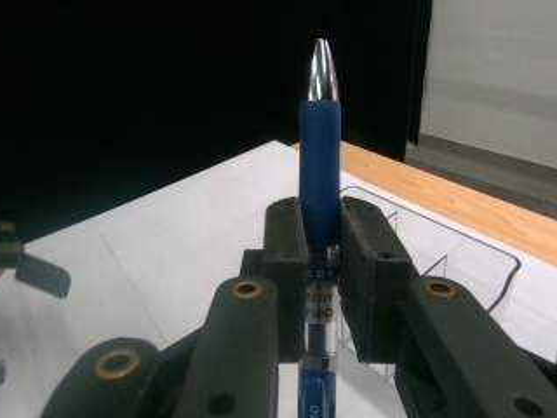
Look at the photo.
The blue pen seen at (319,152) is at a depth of ninety-four millimetres.
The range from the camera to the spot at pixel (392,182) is five hundred thirteen millimetres.
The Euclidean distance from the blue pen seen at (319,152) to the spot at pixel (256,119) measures one thousand two hundred ninety-nine millimetres.
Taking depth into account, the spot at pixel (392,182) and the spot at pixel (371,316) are four hundred sixty-six millimetres apart.
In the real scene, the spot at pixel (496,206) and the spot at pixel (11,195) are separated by one thousand ninety millimetres, point to point.
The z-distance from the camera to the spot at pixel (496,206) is four hundred forty millimetres.
